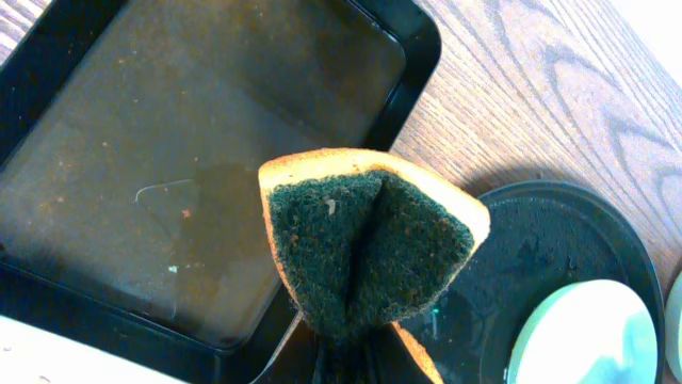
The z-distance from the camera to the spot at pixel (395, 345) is 0.07 metres.
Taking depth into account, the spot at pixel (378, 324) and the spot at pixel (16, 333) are 0.24 metres apart.
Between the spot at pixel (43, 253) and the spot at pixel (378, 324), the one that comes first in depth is the spot at pixel (378, 324).
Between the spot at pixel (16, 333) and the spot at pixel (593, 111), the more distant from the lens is the spot at pixel (593, 111).
